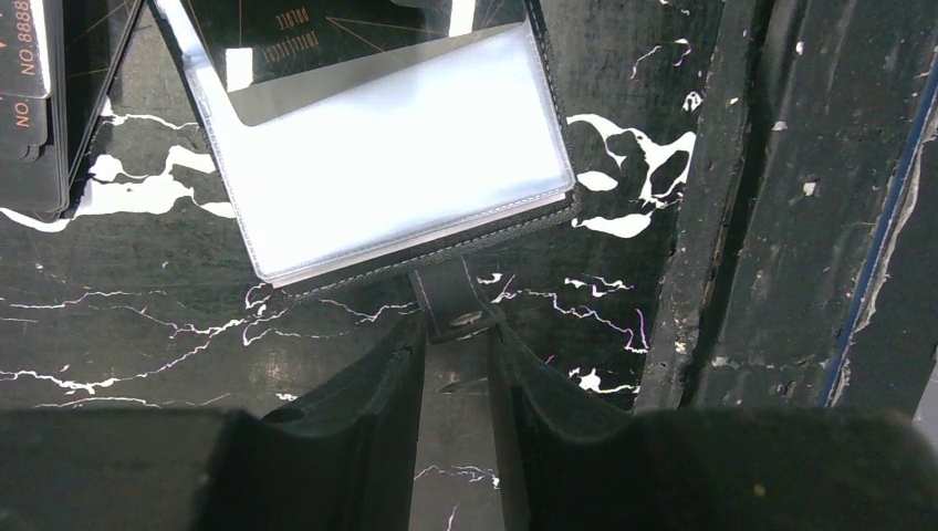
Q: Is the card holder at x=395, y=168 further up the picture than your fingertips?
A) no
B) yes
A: B) yes
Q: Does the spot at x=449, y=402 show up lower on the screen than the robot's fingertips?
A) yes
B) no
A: A) yes
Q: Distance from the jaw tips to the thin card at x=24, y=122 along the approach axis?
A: 0.020 metres
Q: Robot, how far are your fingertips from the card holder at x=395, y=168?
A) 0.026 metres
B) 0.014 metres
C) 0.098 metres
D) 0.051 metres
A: D) 0.051 metres
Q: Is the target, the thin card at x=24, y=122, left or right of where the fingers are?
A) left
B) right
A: A) left
